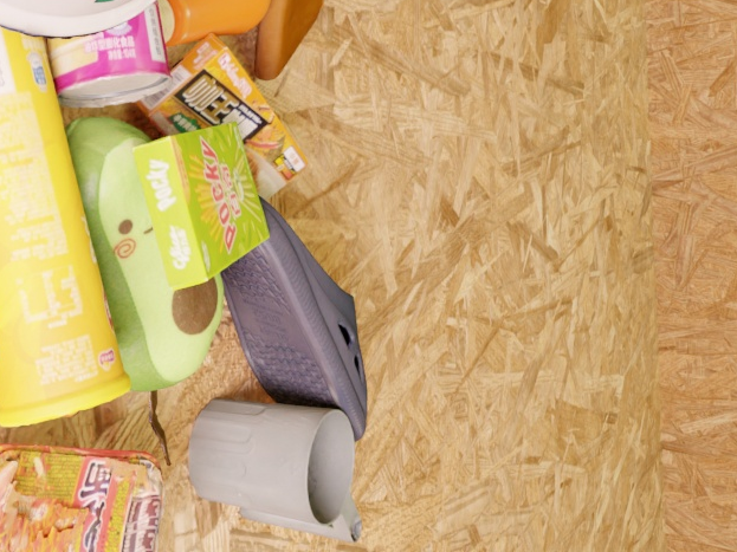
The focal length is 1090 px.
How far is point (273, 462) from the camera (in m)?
0.790
